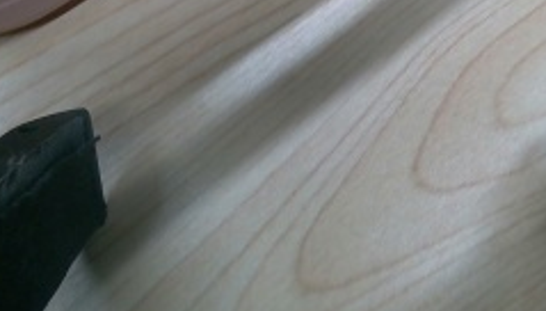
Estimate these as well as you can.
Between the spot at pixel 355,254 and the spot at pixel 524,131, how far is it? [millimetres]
43 millimetres

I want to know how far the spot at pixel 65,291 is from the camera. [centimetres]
9.6 centimetres

